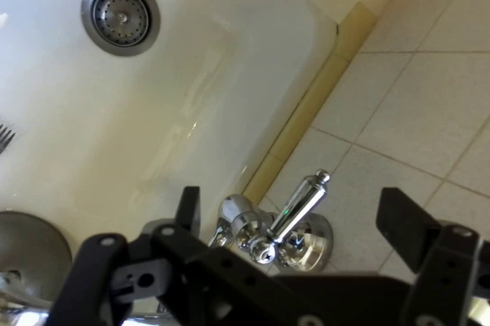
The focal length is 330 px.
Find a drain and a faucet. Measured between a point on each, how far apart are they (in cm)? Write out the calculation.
Drain: at (119, 21), depth ~ 50.4 cm
Faucet: at (270, 232), depth ~ 24.9 cm
Gap in the image plane ~ 33.1 cm
Depth gap = 50.4 - 24.9 = 25.5 cm
Total distance = sqrt(gap in the image plane**2 + depth gap**2) = sqrt(33.1**2 + 25.5**2) = 41.8 cm
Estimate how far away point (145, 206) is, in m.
0.589
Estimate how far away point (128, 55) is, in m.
0.518
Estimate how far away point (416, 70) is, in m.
0.323
